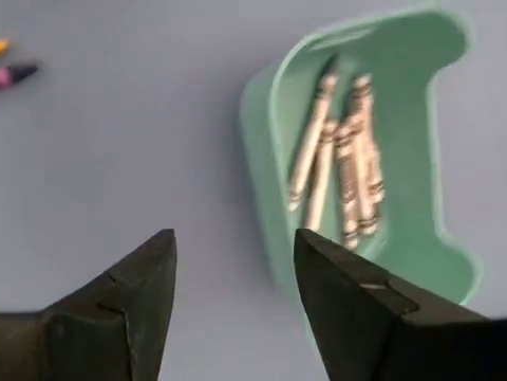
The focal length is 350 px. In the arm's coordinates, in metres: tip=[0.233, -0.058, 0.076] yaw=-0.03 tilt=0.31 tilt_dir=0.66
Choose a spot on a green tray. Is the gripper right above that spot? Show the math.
Green tray: at (416, 64)
Where the gripper would land: (185, 197)
Error right in the picture ≈ 0.113 m
Error up in the picture ≈ 0.070 m
Picture right, in the arm's axes = (cos(yaw), sin(yaw)) = (cos(-0.03), sin(-0.03)) = (1.000, -0.030)
Picture up, in the arm's axes = (-sin(yaw), cos(yaw)) = (0.030, 1.000)
Move = error right × picture right + error up × picture up = 0.113 × (1.000, -0.030) + 0.070 × (0.030, 1.000) = (0.115, 0.067) m
Goal = tip + move = (0.233, -0.058) + (0.115, 0.067) = (0.348, 0.009) m
Length of the move = √(0.115² + 0.067²) = 0.133 m
Lined up (within 0.02 m)? 0.133 ≥ 0.02, so no
